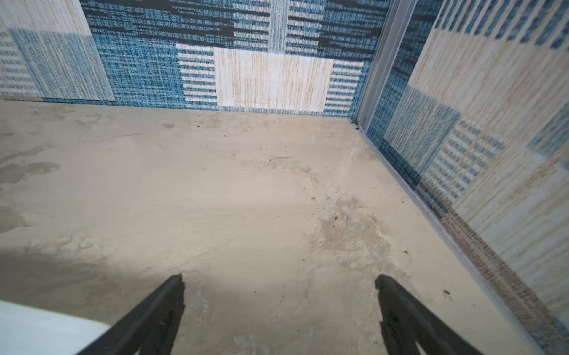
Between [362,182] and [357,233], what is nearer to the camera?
[357,233]

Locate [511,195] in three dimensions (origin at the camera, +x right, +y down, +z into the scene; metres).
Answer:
(0.265, 0.021, 0.229)

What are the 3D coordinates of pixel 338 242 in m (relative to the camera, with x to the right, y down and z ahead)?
(0.064, 0.070, 0.223)

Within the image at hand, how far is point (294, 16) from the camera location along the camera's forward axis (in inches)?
15.38

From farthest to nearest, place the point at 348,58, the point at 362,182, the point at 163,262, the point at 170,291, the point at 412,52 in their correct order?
the point at 348,58 > the point at 412,52 > the point at 362,182 > the point at 163,262 > the point at 170,291

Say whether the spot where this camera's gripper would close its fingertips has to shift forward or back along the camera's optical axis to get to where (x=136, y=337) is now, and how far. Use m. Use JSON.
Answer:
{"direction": "back", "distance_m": 0.029}

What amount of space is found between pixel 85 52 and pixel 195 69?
7.80 inches

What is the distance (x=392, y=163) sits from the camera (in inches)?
16.60

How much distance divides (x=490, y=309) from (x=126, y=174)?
0.431 meters

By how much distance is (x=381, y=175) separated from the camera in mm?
322

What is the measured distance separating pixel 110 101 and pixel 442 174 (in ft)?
2.134

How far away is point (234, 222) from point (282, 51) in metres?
0.356

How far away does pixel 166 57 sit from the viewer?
1.319ft

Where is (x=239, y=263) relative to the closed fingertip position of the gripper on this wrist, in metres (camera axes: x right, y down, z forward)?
(-0.040, 0.028, 0.098)

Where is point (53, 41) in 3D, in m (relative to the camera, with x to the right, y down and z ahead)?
(-0.417, -0.229, 0.364)

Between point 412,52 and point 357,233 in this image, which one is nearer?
point 357,233

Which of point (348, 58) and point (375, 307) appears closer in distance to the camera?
point (375, 307)

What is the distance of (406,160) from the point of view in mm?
384

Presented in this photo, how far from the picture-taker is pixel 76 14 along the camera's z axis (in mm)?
350

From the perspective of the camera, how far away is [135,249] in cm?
19.1

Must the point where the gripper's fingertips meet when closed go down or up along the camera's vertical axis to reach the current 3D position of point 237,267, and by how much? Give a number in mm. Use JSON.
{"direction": "down", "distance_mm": 31}

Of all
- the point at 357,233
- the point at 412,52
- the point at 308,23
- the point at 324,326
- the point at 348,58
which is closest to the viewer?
the point at 324,326

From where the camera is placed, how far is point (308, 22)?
39.8 centimetres

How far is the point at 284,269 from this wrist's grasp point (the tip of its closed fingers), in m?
0.105

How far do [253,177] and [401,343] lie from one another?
23.3cm

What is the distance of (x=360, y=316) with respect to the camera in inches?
6.76

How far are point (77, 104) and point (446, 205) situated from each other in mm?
674
